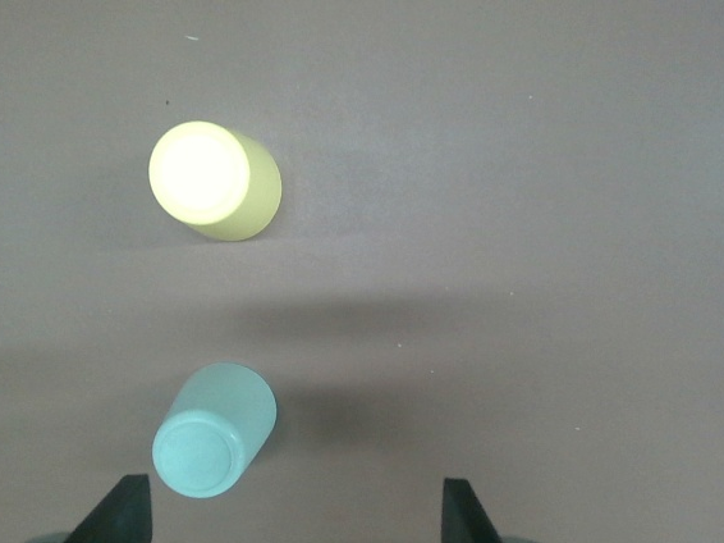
The distance separating the yellow cup near (212,178) from the fingertips is 17.8cm.
Measured left/right from the fingertips, the small light blue plastic cup near (219,421) sits 5.6cm left.
In the gripper's forward direction, the gap from the tips to the small light blue plastic cup near (219,421) measures 12.8cm.
